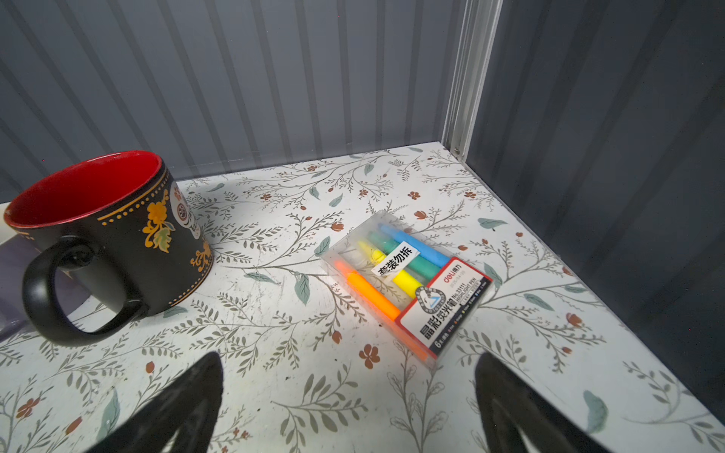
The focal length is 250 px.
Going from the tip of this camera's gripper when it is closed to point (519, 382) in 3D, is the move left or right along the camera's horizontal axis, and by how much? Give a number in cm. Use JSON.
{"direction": "right", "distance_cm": 5.1}

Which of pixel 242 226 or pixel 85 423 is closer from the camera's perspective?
pixel 85 423

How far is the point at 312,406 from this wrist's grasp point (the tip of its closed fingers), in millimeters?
118

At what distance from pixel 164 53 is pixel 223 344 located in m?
0.37

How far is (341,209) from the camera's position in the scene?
0.34 meters

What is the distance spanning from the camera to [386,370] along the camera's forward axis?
195 millimetres

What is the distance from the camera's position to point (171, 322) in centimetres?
23.9

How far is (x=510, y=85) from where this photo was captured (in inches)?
13.79

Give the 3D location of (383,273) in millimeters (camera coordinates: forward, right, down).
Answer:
(236, 31, 46)

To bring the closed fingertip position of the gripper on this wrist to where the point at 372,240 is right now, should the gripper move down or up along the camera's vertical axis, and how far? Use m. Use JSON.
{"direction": "up", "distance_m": 0.031}

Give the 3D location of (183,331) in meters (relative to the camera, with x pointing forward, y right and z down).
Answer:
(0.232, -0.151, 0.095)

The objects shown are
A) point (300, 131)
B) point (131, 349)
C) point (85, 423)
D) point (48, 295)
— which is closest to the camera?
point (48, 295)

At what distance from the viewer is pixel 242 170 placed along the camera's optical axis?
47.2 centimetres

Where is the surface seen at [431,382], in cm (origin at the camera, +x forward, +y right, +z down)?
(18.7, 6.1, 11.2)

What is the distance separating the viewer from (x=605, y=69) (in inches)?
9.26

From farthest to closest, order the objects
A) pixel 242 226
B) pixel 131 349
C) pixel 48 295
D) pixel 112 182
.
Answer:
pixel 242 226 → pixel 112 182 → pixel 131 349 → pixel 48 295

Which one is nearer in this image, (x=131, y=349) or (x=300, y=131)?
(x=131, y=349)

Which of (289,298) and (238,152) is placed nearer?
(289,298)

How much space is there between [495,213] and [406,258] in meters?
0.14

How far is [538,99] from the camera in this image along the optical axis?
0.31m

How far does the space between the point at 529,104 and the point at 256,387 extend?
41.7 centimetres

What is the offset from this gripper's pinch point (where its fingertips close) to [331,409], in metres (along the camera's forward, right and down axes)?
(0.086, -0.011, 0.075)

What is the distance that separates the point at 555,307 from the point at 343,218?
0.751 feet

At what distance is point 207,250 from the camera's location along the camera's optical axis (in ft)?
0.92

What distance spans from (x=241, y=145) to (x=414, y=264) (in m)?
0.36

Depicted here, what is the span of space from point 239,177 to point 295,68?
0.18m

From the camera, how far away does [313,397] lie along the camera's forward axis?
18.6 cm
